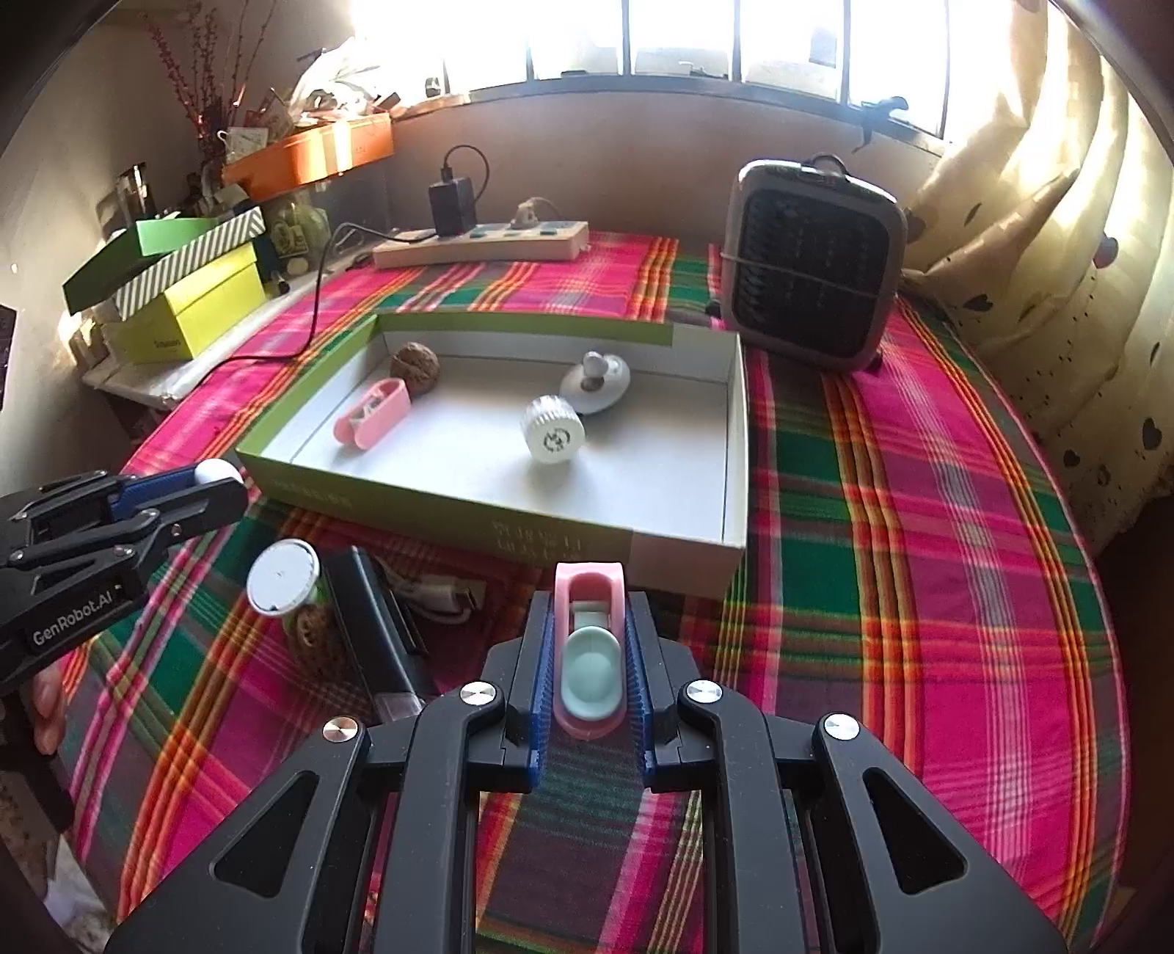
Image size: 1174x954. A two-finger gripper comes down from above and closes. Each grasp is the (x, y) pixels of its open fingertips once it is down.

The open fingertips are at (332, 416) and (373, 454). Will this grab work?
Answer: No

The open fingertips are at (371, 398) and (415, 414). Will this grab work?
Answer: Yes

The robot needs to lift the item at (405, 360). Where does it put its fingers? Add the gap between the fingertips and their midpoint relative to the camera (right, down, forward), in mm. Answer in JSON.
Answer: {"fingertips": [[345, 452], [451, 372]], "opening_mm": 84, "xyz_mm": [-105, -48, 242]}

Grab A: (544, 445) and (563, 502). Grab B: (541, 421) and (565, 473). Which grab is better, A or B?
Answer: B

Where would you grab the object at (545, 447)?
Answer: [[497, 467], [594, 422]]

